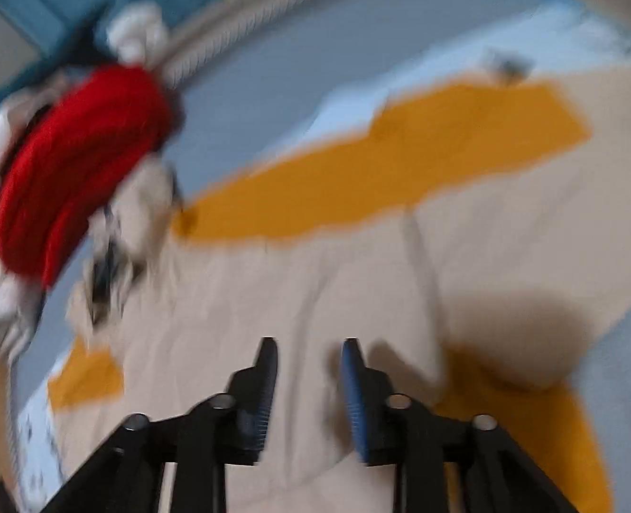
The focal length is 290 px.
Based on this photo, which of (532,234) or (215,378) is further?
(215,378)

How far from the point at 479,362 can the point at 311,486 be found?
120mm

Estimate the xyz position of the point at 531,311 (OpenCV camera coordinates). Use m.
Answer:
(0.112, 0.027, 0.120)

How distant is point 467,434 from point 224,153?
38.4 cm

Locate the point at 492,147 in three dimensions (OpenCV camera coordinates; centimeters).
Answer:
(12.3, -7.7, 16.7)

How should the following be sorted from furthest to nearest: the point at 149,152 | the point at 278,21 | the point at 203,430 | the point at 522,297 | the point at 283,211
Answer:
the point at 278,21, the point at 149,152, the point at 283,211, the point at 522,297, the point at 203,430

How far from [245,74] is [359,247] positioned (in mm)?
476

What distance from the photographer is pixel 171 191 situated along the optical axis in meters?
0.356

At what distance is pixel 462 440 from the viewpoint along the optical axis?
6.3 cm

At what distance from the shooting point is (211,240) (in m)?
0.261

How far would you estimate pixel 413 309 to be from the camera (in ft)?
0.524

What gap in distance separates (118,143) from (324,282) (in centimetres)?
49.5

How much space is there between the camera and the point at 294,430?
0.159m

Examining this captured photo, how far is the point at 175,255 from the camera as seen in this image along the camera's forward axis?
257mm

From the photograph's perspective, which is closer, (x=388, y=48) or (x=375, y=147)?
(x=375, y=147)

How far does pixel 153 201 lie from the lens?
276mm

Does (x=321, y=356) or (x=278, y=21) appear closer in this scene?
(x=321, y=356)

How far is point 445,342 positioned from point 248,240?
0.172m

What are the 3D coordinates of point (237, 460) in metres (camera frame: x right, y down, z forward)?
(-0.022, 0.057, 0.066)

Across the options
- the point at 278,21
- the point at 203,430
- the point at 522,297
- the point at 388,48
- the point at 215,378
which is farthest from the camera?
the point at 278,21

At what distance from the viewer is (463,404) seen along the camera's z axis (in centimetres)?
12.4

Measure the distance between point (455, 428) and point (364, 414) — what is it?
0.093 feet

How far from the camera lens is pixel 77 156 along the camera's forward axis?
1.284 feet
